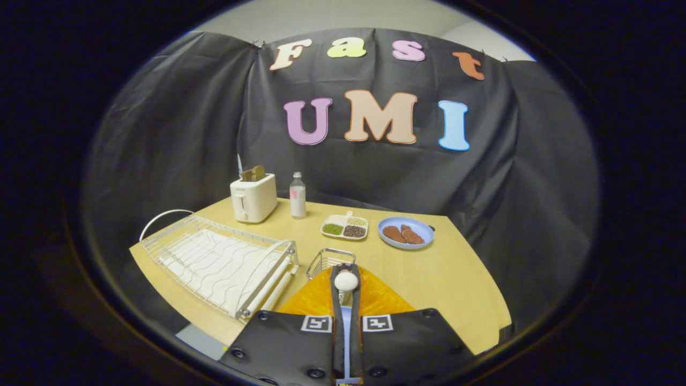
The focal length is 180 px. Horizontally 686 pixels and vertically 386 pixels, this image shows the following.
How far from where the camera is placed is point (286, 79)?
31.58 inches

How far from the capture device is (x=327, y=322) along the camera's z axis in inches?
2.39

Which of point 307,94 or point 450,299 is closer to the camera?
point 450,299

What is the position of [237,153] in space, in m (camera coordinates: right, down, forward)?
(-0.768, -0.377, 1.033)

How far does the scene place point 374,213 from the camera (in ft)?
2.44

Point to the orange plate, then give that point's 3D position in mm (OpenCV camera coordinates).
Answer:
[375, 297], at (18, 67, 89)

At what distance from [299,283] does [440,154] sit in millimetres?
864

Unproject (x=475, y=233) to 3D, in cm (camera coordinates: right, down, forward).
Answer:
(76.7, 22.7, 81.2)

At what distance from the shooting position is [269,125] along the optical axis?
0.93m

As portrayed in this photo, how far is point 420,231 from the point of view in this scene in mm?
589

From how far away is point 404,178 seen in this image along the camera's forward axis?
33.28 inches

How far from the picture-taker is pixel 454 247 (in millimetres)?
491

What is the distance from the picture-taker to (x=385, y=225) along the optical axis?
622 mm

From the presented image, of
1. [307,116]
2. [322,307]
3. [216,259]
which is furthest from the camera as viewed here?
[307,116]

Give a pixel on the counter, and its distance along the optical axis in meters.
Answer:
(450, 273), 0.378 meters

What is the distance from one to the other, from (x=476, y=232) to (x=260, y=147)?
1.47m

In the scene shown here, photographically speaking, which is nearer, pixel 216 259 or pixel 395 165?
pixel 216 259

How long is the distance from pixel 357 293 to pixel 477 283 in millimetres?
459

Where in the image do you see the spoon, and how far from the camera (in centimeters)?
(346, 280), 10.5 centimeters

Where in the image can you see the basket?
[328, 259]

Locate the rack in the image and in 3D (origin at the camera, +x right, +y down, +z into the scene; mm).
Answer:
[214, 262], at (-366, 202, 357)

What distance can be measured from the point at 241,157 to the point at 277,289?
1.09 metres
